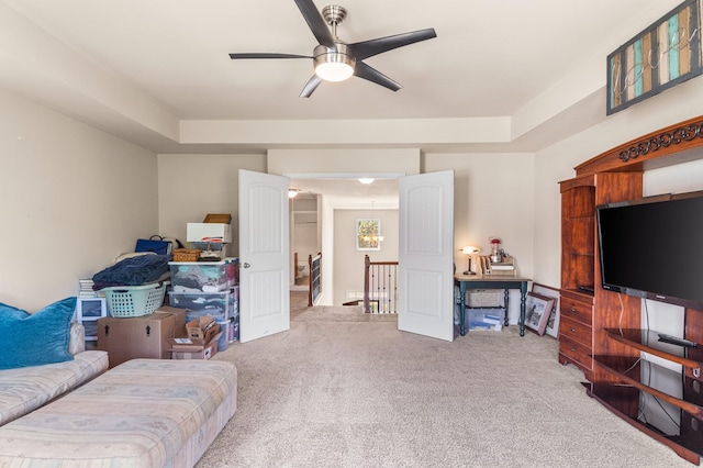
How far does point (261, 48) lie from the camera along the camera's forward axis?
2.52 metres

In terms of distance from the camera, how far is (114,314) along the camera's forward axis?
309 centimetres

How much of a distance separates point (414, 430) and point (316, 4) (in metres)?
2.71

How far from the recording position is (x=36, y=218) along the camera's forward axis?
2.80 m

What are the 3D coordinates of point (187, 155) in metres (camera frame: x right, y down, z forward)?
(-2.31, -1.11, 4.66)

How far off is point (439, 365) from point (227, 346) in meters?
2.27

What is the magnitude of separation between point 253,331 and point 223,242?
3.68 ft

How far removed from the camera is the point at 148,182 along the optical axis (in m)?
4.41

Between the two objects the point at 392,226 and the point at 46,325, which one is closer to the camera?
the point at 46,325

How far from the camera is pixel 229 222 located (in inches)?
173

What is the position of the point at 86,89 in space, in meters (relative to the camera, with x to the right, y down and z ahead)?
(-2.12, -1.16, 2.65)

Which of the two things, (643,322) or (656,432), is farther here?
(643,322)

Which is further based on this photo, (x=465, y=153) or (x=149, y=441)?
(x=465, y=153)

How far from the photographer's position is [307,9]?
62.2 inches

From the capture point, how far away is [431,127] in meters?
4.01

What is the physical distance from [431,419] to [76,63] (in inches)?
146

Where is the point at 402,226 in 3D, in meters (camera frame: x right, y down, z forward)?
(0.66, -0.09, 4.29)

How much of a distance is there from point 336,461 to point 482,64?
3039mm

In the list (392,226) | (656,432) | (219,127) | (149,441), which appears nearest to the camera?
(149,441)

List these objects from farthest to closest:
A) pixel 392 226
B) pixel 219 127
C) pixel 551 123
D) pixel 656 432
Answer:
1. pixel 392 226
2. pixel 219 127
3. pixel 551 123
4. pixel 656 432

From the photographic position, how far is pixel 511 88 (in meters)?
3.19

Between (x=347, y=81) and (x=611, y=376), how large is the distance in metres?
3.31

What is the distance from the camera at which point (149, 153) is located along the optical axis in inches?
175
